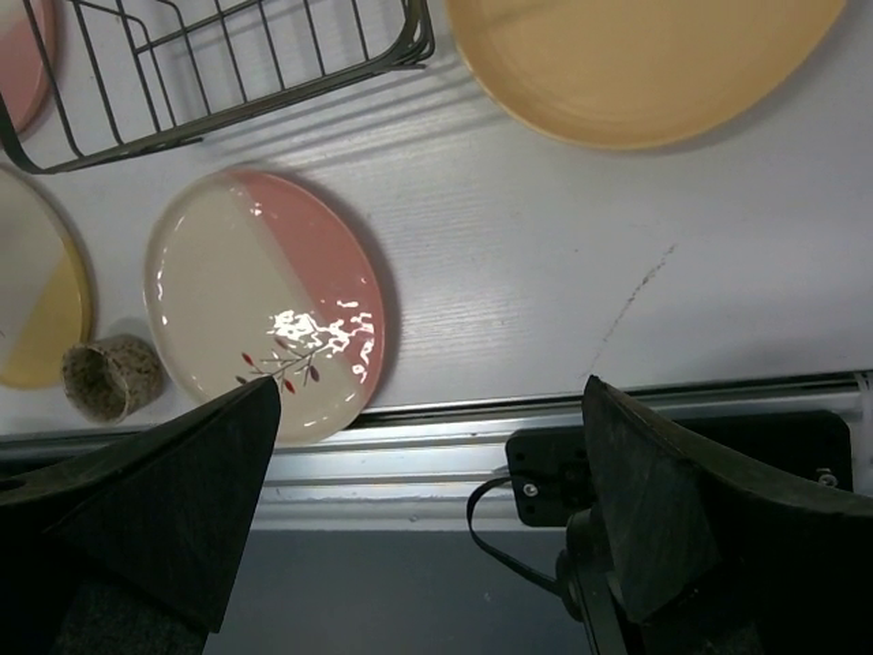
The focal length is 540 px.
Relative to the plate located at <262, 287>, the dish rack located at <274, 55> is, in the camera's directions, 24 millimetres right, 148 millimetres up and 49 millimetres back.
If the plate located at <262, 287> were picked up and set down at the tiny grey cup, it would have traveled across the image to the left.
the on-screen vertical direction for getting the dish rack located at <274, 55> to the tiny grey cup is down
